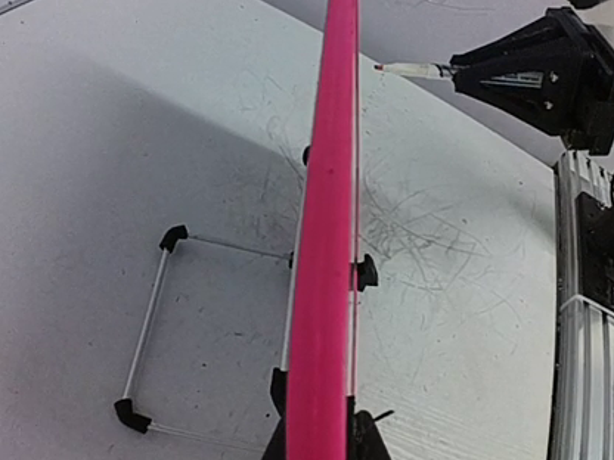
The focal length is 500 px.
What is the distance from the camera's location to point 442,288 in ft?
1.489

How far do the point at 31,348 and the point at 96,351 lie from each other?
4.4 centimetres

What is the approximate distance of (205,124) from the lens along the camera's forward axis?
0.479 meters

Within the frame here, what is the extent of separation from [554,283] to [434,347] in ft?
0.672

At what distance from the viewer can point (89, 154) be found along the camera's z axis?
405mm

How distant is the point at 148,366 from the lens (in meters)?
0.316

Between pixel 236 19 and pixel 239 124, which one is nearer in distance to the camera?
pixel 239 124

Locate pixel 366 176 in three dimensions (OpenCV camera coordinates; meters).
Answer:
(0.062, -0.056, 0.518)

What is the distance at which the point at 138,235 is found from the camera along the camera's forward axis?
375 millimetres

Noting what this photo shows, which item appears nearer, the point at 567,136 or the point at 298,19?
the point at 567,136

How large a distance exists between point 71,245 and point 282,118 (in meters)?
0.269

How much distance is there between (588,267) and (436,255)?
0.211 m

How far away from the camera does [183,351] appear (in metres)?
0.332

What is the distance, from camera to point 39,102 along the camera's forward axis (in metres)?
0.418

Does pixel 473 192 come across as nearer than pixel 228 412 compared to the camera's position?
No

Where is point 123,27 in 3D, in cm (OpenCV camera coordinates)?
(-22.1, -23.5, 53.4)

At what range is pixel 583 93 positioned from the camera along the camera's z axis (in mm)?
271
